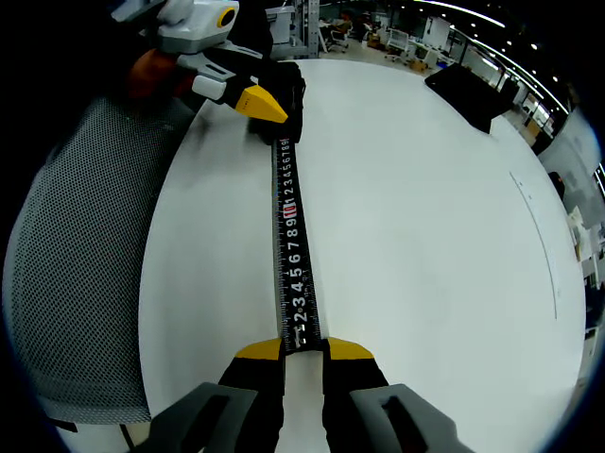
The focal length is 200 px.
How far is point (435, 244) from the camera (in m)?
0.15
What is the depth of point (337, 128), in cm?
21.1
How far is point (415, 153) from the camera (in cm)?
19.7
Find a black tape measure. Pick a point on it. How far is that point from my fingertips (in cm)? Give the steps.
Where the fingertips would meet: at (311, 330), depth ≈ 12.5 cm
Black tape measure: at (301, 334), depth ≈ 10.7 cm
Ahead = object depth - fingertip depth = 10.7 - 12.5 = -1.8 cm
Right of the fingertips ≈ -0.6 cm
Down from the fingertips ≈ -0.6 cm
Straight-line distance = sqrt(ahead^2 + right^2 + down^2) = sqrt((-1.8)^2 + (-0.6)^2 + (-0.6)^2) = 2.0 cm
